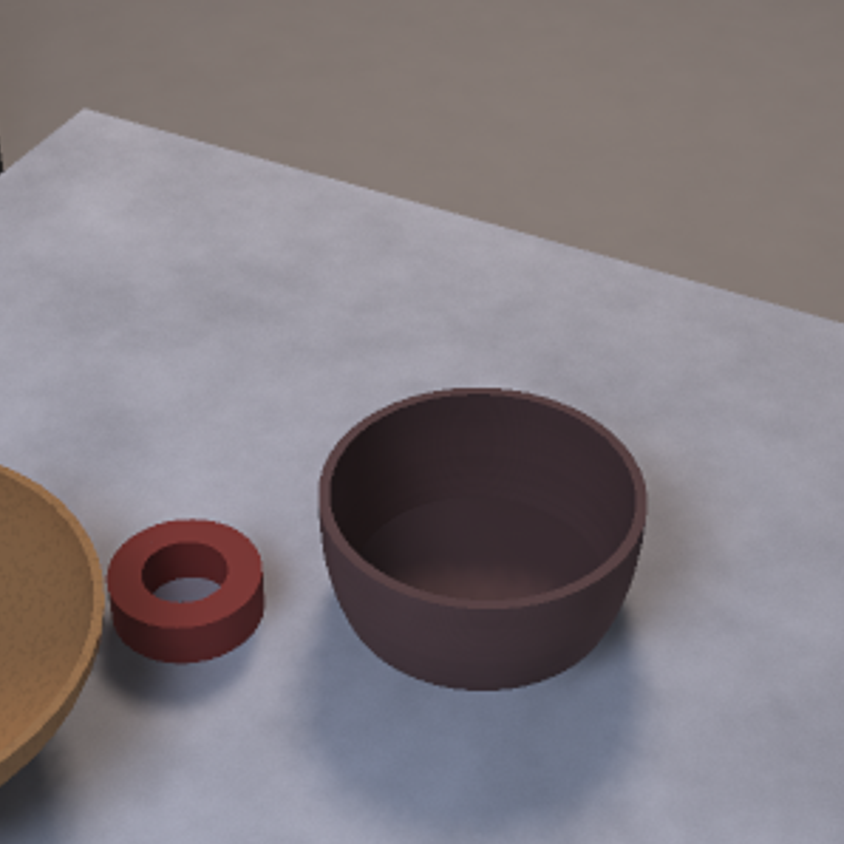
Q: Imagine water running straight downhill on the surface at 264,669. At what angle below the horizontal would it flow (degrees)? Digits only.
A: 0
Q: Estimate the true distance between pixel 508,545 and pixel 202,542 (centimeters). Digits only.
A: 12
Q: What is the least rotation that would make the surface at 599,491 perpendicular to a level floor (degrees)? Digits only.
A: 7
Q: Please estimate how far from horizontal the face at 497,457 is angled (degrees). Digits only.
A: 80
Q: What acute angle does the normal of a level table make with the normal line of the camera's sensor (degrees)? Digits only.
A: 50
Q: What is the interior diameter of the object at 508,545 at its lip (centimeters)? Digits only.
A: 11
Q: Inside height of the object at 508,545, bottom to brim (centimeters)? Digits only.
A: 5
